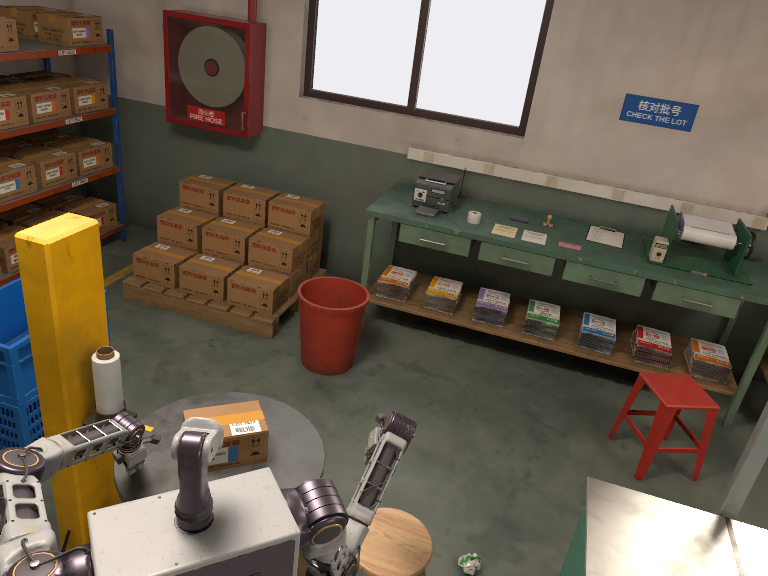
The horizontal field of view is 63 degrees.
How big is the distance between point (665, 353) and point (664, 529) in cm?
212.0

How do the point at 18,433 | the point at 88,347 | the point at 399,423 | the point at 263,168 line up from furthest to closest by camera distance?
the point at 263,168 → the point at 18,433 → the point at 88,347 → the point at 399,423

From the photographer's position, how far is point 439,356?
13.201 feet

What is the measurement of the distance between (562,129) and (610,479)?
2.14m

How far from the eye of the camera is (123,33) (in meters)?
4.64

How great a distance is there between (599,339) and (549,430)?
723 mm

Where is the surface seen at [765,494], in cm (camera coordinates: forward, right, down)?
(321.3, 196.0, 106.1)

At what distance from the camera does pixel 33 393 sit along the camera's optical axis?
2.74 metres

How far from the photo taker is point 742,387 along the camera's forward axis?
3.57m

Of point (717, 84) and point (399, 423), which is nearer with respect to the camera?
point (399, 423)

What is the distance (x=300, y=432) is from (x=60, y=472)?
2.741 ft

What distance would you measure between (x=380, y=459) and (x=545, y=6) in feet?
10.48

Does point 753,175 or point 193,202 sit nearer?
point 753,175

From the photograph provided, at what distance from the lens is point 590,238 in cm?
383.8

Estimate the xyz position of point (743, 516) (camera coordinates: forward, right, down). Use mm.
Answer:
(3049, 1753, 1114)

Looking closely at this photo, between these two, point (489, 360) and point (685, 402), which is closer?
point (685, 402)

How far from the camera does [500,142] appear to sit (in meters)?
4.13

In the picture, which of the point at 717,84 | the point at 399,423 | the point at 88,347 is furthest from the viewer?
the point at 717,84

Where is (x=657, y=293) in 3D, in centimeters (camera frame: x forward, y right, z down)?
(350.3, 153.2, 3.1)

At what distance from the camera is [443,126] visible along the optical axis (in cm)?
420.2

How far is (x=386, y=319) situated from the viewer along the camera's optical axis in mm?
4375

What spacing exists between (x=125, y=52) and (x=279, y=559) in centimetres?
456.8

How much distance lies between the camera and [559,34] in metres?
3.77
